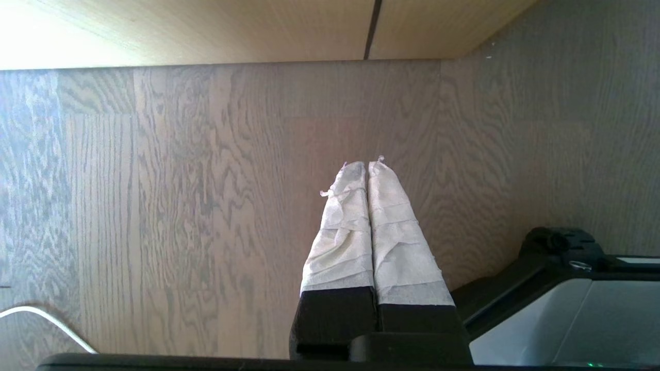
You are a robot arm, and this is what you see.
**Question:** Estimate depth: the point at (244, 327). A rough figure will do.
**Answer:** 66cm

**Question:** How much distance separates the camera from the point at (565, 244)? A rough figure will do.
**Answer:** 43cm

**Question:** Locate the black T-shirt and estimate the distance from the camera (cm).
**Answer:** not visible

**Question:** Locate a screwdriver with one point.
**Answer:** can't see any screwdriver

